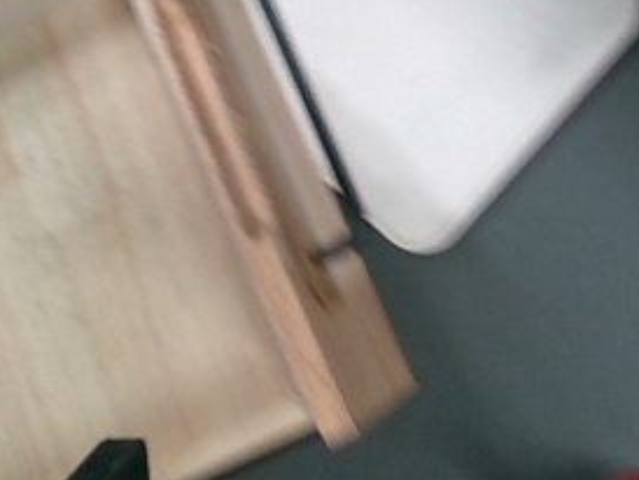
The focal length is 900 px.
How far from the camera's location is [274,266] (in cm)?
36.9

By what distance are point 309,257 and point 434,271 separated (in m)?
0.300

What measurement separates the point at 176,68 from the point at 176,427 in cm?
17.1

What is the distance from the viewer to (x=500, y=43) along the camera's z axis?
668 millimetres

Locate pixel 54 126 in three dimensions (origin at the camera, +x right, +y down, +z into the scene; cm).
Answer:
(-12.8, -5.7, 46.3)

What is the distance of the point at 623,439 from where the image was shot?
0.650 m

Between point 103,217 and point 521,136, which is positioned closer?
point 103,217

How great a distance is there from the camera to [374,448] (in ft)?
2.315

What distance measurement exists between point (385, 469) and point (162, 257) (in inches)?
13.04

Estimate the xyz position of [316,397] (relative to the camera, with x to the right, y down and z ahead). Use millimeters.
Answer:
(0, 62, 370)

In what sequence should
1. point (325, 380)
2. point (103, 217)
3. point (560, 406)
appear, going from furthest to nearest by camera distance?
point (560, 406)
point (103, 217)
point (325, 380)

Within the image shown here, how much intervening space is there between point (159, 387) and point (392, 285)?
0.287 metres

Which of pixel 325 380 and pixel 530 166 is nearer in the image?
pixel 325 380

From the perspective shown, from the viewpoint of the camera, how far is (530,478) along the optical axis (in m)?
0.671

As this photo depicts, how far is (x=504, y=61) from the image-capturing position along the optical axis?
66.7 cm

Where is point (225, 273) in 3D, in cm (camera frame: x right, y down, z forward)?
(-4.2, 1.5, 43.5)

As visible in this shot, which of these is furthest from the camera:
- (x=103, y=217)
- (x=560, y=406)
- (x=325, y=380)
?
(x=560, y=406)

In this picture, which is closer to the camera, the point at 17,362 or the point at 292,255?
the point at 292,255

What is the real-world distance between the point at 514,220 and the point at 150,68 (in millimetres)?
326

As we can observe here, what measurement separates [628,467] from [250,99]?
418 mm

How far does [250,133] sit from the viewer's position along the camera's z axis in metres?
0.394

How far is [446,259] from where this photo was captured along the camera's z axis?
2.250ft

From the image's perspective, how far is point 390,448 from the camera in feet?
2.303
